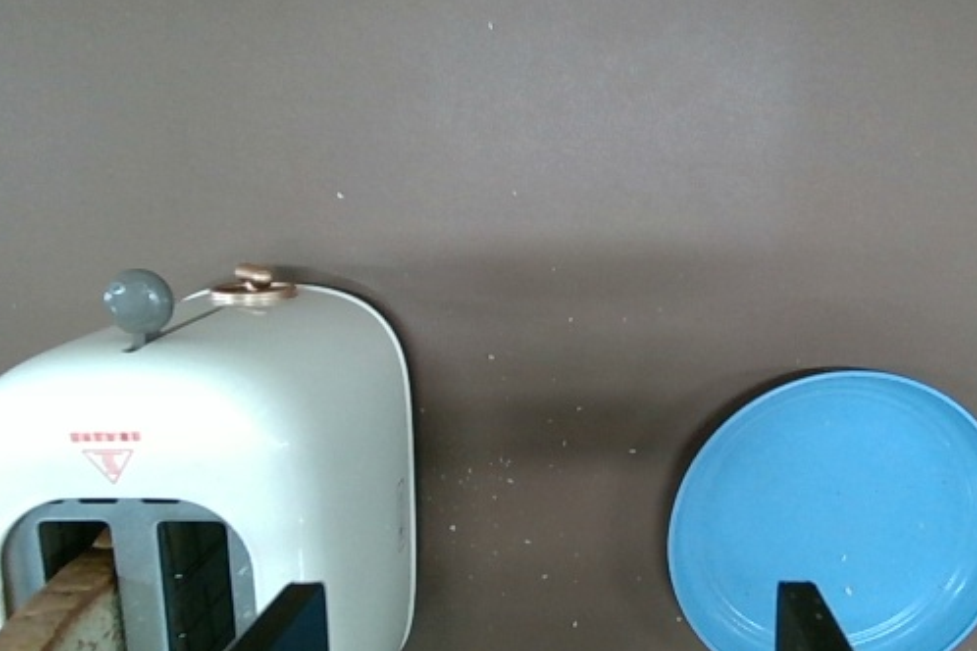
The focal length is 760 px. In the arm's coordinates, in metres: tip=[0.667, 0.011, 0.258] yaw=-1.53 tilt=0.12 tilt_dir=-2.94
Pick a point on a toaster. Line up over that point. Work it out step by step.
Toaster: at (106, 453)
Going straight down, the gripper lands at: (574, 324)
Gap right in the picture ≈ -0.159 m
Gap up in the picture ≈ -0.004 m
Picture right, in the arm's axes = (cos(yaw), sin(yaw)) = (cos(-1.53), sin(-1.53)) = (0.041, -0.999)
Picture up, in the arm's axes = (-sin(yaw), cos(yaw)) = (0.999, 0.041)
Move = gap right × picture right + gap up × picture up = -0.159 × (0.041, -0.999) + (-0.004) × (0.999, 0.041) = (-0.011, 0.159) m
New position = tip + move = (0.667, 0.011) + (-0.011, 0.159) = (0.656, 0.170) m
Length of the move = √((-0.011)² + 0.159²) = 0.159 m
Lined up before moving (within 0.02 m)? 0.159 ≥ 0.02, so no
